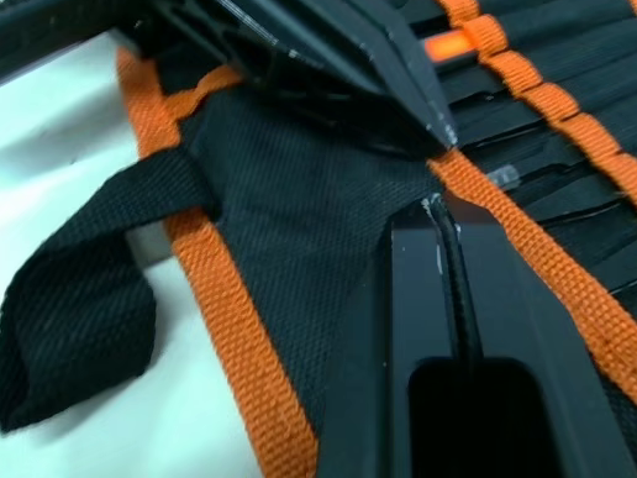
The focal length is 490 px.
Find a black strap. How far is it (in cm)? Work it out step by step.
Pixel: (78, 299)
Edge pixels: (43, 420), (138, 164)
Apparent size = √((138 − 43)² + (420 − 164)²) = 273 px
True size ≈ 5.3 cm
Distance = focal length × true size / apparent size = 490 × 5.3 / 273 = 9.5 cm
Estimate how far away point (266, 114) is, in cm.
12.1
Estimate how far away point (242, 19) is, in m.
0.10
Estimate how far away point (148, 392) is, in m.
0.10
